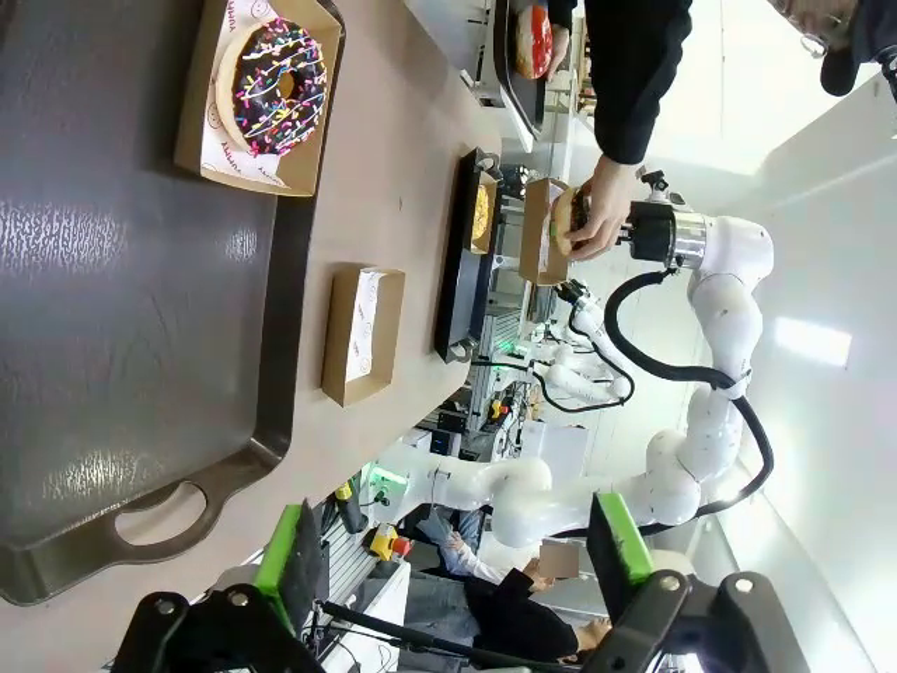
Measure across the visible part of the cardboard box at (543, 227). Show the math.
Physical size ~ 14.2 cm
Edge pixels: (543, 178), (543, 285)
Size in the image = 285 - 178 = 107 px
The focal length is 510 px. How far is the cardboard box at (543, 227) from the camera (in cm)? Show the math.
Distance = focal length * physical size / size in the image = 510 * 14.2 / 107 = 67.7 cm
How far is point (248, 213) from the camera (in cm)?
34.5
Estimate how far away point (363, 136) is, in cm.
49.5
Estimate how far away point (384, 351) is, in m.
0.65
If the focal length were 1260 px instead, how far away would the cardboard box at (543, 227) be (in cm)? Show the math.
Distance = focal length * physical size / size in the image = 1260 * 14.2 / 107 = 167.2 cm
